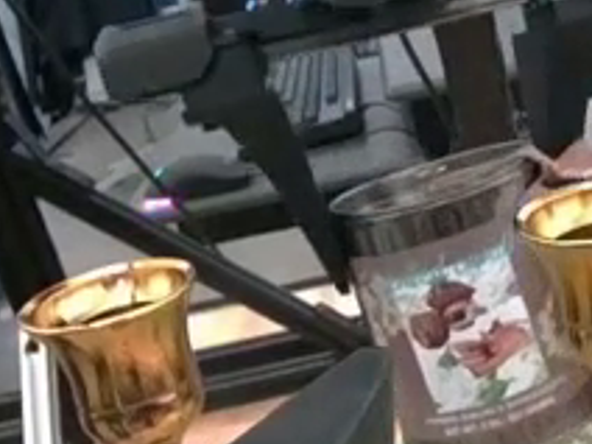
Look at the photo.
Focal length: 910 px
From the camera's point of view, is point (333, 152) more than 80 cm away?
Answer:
Yes
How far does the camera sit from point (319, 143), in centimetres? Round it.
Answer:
Around 111 cm.
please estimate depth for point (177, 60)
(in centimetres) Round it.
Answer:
It's about 28 cm away.
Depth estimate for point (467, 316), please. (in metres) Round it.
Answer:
That's 0.27 m.
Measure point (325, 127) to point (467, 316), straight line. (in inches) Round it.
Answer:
Straight line: 33 in.
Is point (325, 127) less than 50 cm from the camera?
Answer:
No
